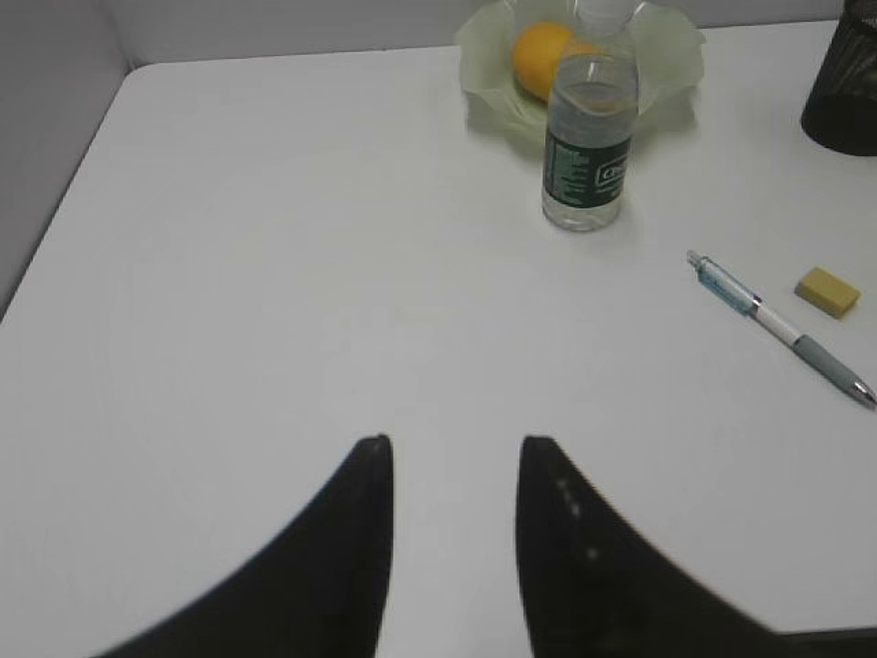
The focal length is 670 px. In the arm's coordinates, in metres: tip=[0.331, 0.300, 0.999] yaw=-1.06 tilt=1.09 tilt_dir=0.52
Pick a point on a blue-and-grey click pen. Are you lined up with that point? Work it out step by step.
Blue-and-grey click pen: at (783, 329)
Where the gripper would land, going straight down: below the picture
Gap right in the picture ≈ 0.209 m
Gap up in the picture ≈ 0.217 m
Picture right, in the arm's axes = (cos(yaw), sin(yaw)) = (cos(-1.06), sin(-1.06)) = (0.489, -0.872)
Picture up, in the arm's axes = (-sin(yaw), cos(yaw)) = (0.872, 0.489)
Move = gap right * picture right + gap up * picture up = 0.209 * (0.489, -0.872) + 0.217 * (0.872, 0.489) = (0.291, -0.076) m
Target = tip + move = (0.331, 0.300) + (0.291, -0.076) = (0.622, 0.224) m
Length of the move = sqrt(0.291^2 + (-0.076)^2) = 0.301 m
Lined up (within 0.02 m)? 0.301 >= 0.02, so no
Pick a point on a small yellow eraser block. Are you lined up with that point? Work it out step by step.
Small yellow eraser block: at (828, 292)
Where the gripper would land, going straight down: below the picture
Gap right in the picture ≈ 0.245 m
Gap up in the picture ≈ 0.245 m
Picture right, in the arm's axes = (cos(yaw), sin(yaw)) = (cos(-1.06), sin(-1.06)) = (0.489, -0.872)
Picture up, in the arm's axes = (-sin(yaw), cos(yaw)) = (0.872, 0.489)
Move = gap right * picture right + gap up * picture up = 0.245 * (0.489, -0.872) + 0.245 * (0.872, 0.489) = (0.333, -0.094) m
Target = tip + move = (0.331, 0.300) + (0.333, -0.094) = (0.664, 0.206) m
Length of the move = sqrt(0.333^2 + (-0.094)^2) = 0.346 m
Lined up (within 0.02 m)? 0.346 >= 0.02, so no
